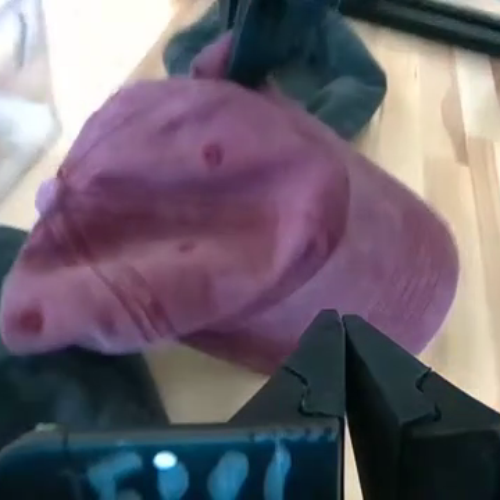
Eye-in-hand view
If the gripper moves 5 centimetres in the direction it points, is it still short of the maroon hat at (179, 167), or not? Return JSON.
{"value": true}
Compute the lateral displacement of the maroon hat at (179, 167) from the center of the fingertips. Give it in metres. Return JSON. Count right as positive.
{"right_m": -0.066}
